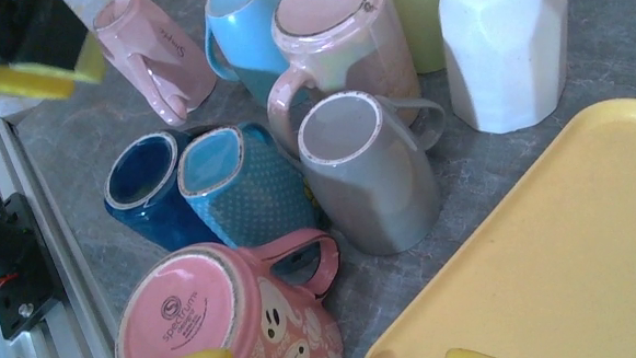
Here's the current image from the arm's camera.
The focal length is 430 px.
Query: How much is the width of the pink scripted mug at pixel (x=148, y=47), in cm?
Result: 7.5cm
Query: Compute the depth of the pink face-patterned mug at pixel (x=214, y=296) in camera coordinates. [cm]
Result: 20.9cm
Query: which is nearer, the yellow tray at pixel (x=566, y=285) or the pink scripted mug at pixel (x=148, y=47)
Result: The yellow tray
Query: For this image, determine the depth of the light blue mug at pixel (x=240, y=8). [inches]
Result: 13.5in
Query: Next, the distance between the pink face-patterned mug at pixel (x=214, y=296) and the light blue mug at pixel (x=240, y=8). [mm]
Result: 244mm
